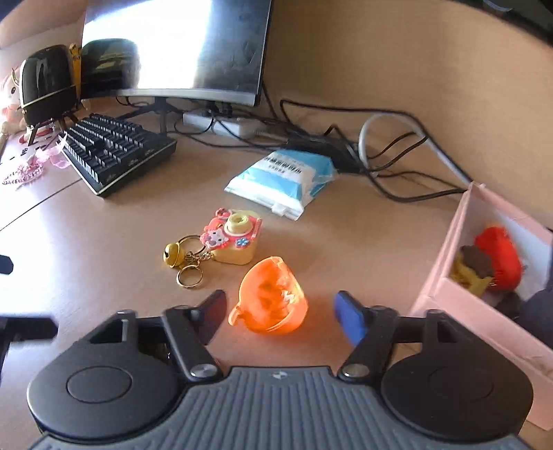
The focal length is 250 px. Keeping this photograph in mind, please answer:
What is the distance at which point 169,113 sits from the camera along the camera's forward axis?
0.541 metres

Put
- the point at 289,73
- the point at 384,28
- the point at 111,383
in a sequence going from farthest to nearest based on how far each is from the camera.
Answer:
the point at 289,73
the point at 384,28
the point at 111,383

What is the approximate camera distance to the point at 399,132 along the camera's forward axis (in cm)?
33.6

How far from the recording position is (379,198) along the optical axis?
0.311 metres

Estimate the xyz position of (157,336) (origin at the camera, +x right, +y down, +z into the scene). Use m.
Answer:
(-0.042, 0.035, 0.077)

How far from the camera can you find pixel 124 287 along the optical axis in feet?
0.615

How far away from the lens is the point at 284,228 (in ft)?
0.840

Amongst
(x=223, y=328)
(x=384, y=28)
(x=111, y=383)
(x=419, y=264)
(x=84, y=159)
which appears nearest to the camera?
(x=111, y=383)

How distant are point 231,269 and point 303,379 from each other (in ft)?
0.539

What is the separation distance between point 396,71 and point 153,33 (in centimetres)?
43.8

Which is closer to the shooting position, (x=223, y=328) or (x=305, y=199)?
(x=223, y=328)

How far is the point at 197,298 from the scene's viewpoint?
187 mm

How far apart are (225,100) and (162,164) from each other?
0.137 metres

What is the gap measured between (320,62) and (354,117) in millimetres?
108

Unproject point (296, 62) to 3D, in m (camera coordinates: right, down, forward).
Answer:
(0.028, -0.293, 0.368)

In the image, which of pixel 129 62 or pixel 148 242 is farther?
pixel 129 62

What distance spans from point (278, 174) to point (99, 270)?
20.3 cm

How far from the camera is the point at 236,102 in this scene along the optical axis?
1.018 feet

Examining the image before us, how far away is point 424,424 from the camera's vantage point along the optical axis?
0.035m

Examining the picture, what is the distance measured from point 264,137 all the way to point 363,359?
0.432 metres

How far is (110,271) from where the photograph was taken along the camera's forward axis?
0.653ft

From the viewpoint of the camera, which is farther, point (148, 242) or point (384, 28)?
point (384, 28)

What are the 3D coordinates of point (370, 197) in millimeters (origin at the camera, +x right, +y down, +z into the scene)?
(116, -47, 312)
